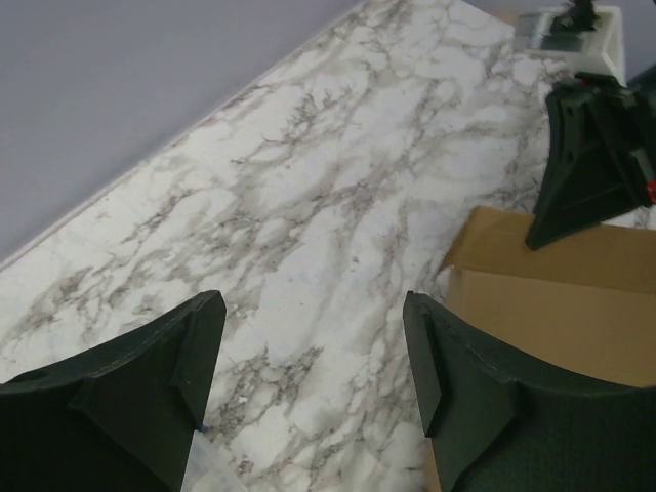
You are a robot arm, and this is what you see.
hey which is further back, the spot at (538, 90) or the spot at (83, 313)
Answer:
The spot at (538, 90).
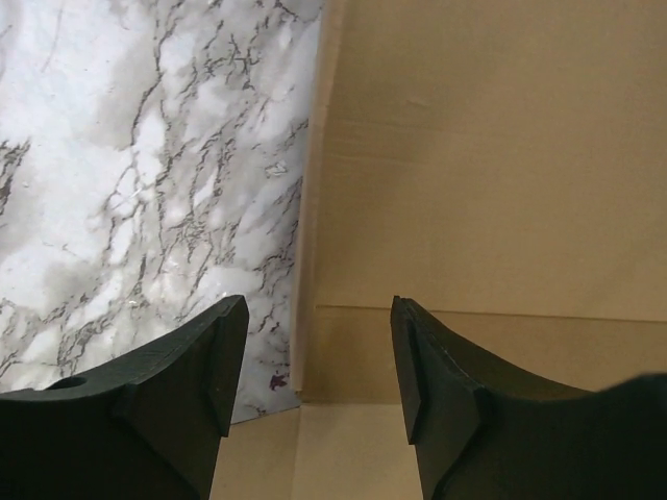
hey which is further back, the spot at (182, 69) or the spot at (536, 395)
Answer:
The spot at (182, 69).
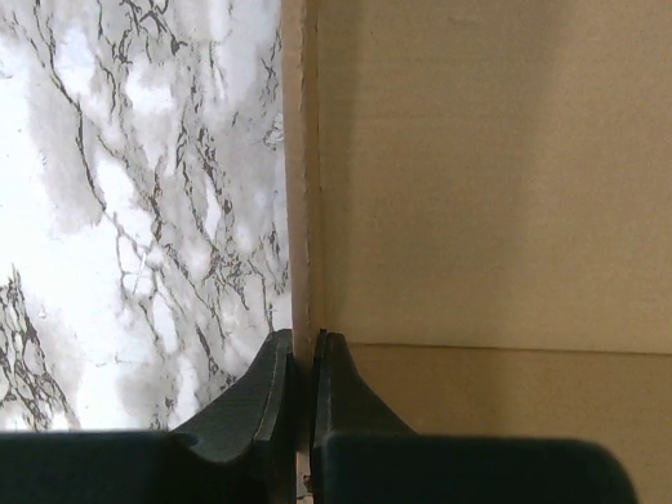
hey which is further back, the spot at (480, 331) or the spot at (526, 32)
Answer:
The spot at (480, 331).
